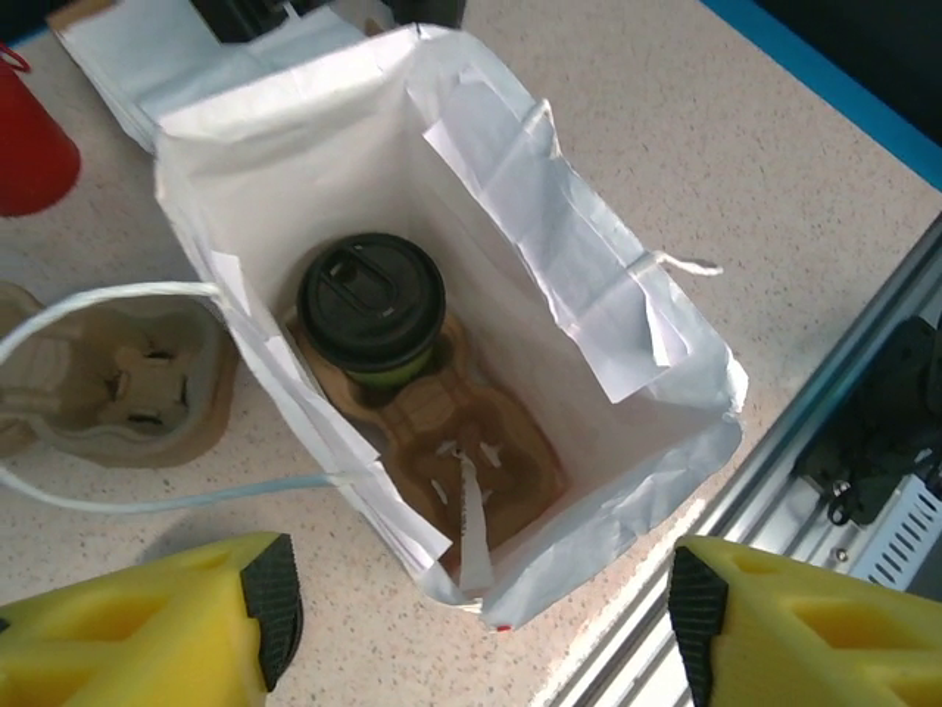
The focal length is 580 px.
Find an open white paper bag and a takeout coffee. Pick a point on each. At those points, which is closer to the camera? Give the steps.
Open white paper bag: pixel (589, 280), depth ≈ 23.0 cm
Takeout coffee: pixel (371, 299), depth ≈ 33.3 cm
Depths: 23.0 < 33.3
Closer: open white paper bag
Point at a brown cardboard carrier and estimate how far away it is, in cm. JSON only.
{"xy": [468, 457], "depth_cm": 42.5}
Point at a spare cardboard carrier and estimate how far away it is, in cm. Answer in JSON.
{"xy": [118, 391], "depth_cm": 38.3}
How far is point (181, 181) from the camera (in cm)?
21.8
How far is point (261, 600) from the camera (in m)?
0.081
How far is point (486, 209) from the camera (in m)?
0.261
